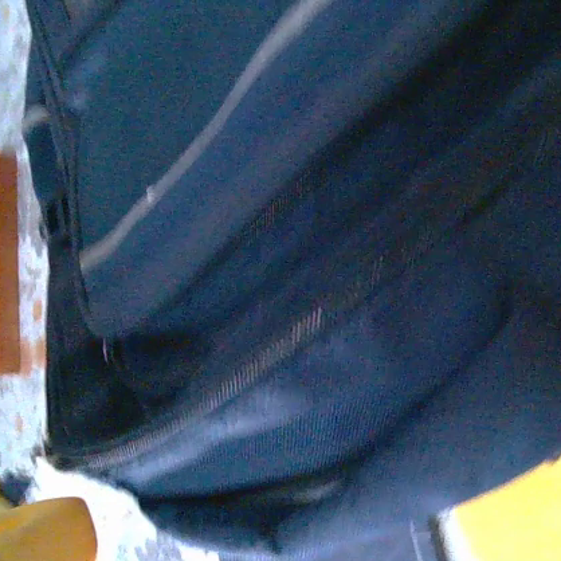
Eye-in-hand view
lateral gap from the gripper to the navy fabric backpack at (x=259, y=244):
Left 3.0 centimeters.
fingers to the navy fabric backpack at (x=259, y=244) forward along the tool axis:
10.4 centimeters.
